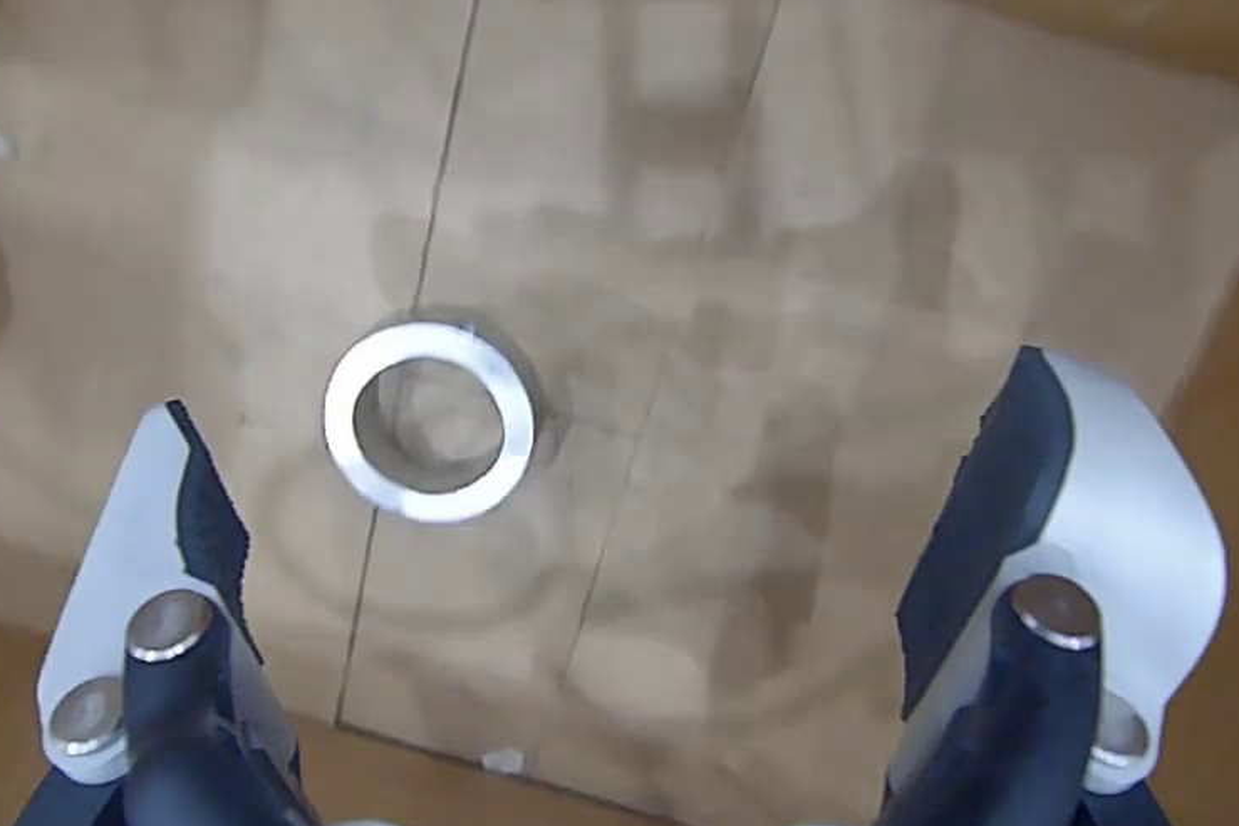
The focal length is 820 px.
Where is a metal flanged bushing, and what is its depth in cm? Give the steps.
Pixel: (398, 478)
Endpoints: (324, 422), (539, 422)
Span in the image = 539 - 324 = 215 px
Real span ~ 5.0 cm
Distance from the camera = focal length * real span / span in the image = 820 * 5.0 / 215 = 19.1 cm
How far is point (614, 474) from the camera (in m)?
0.210
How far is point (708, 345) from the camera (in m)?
0.198
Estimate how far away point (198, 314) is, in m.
0.208
